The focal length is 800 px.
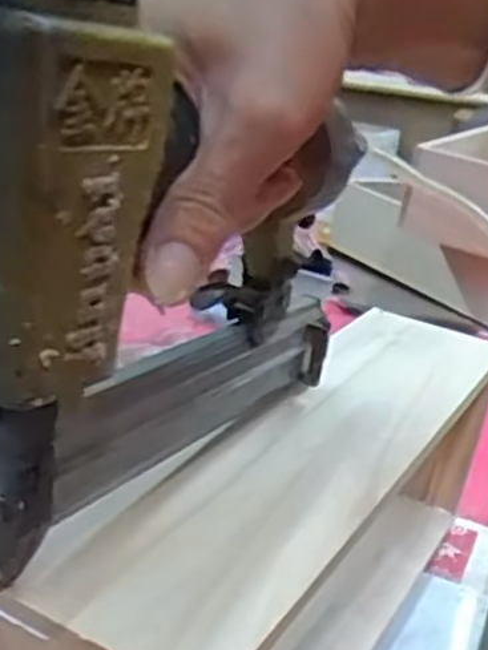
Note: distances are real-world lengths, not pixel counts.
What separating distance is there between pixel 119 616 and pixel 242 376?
0.122 metres

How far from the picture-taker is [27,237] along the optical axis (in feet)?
0.576

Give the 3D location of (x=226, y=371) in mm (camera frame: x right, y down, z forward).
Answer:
(-7, 19, 317)

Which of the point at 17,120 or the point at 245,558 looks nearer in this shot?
the point at 17,120

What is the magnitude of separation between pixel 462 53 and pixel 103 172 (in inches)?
6.47

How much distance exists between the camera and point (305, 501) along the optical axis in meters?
0.302

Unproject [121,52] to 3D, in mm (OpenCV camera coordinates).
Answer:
(-26, -58, 184)

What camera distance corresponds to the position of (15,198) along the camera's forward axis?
171 mm

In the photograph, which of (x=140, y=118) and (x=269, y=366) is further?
(x=269, y=366)

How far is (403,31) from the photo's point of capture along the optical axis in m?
0.277

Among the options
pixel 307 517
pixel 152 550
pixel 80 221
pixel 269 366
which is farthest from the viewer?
pixel 269 366

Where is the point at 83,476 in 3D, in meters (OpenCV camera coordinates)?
(-0.049, 0.046, 0.241)

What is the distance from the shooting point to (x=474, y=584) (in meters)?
0.473

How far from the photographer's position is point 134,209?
20.1 cm

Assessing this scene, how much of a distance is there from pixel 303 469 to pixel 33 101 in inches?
7.86

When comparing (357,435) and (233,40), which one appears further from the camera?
(357,435)

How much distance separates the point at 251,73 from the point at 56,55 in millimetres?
82

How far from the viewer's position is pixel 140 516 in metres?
0.280

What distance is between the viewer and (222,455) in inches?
12.84

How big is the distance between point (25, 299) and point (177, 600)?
11.2 cm

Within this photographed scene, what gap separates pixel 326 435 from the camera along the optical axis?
353 mm

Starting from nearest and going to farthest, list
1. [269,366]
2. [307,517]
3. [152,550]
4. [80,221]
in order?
[80,221], [152,550], [307,517], [269,366]

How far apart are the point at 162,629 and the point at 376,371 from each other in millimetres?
231
